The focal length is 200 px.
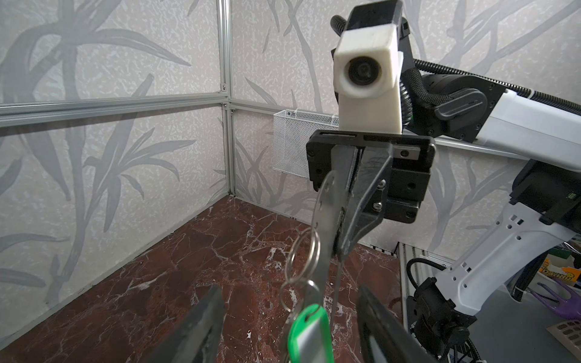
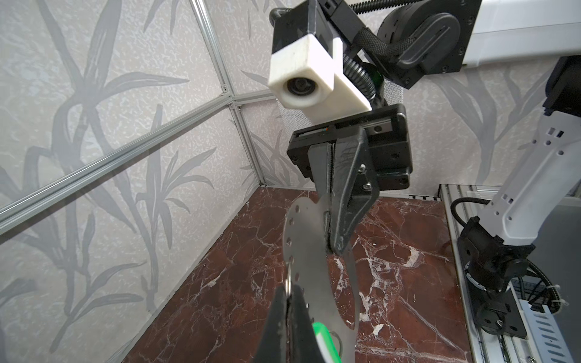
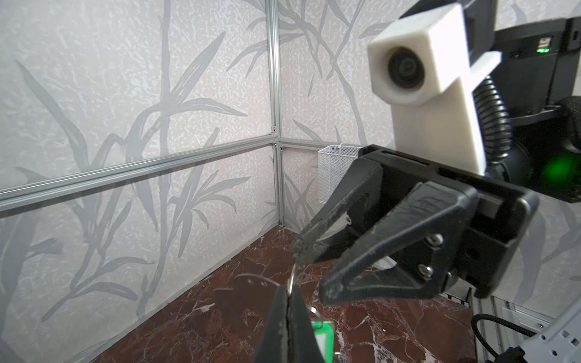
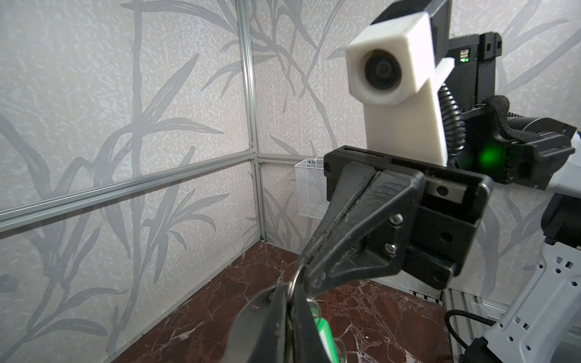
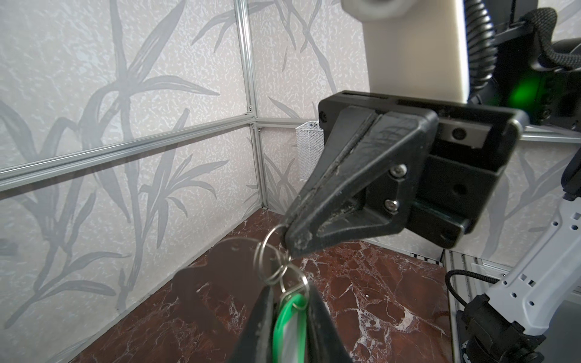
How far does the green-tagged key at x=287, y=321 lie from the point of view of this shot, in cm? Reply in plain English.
The depth is 8.0 centimeters.
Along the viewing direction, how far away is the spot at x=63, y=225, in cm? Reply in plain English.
It's 44.1 centimeters away.
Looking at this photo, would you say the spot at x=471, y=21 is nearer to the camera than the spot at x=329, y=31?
yes
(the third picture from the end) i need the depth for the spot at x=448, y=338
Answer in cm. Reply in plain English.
Its depth is about 49.2 centimeters.
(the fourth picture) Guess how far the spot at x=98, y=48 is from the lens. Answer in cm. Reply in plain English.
45.7 centimeters, roughly.
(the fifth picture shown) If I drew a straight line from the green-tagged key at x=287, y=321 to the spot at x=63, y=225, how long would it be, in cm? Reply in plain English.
Roughly 61.0 centimeters.
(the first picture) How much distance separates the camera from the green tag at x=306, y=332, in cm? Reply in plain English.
8.5 centimeters.
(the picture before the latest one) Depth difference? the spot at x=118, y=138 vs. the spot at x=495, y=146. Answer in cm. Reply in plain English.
32.8 centimeters, approximately.
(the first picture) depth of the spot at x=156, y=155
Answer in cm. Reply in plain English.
It's about 61.7 centimeters away.
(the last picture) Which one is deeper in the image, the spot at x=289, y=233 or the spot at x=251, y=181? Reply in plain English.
That's the spot at x=251, y=181.
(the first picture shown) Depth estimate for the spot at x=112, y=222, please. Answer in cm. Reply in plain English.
Close to 54.6 centimeters.
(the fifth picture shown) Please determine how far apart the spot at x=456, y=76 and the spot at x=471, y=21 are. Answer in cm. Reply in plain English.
The distance is about 2.5 centimeters.
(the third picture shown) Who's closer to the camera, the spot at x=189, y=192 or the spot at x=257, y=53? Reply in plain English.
The spot at x=189, y=192 is closer to the camera.
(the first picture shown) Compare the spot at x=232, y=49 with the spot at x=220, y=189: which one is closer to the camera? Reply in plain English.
The spot at x=232, y=49 sits closer.
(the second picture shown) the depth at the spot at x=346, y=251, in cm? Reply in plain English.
Looks like 16.8 centimeters.
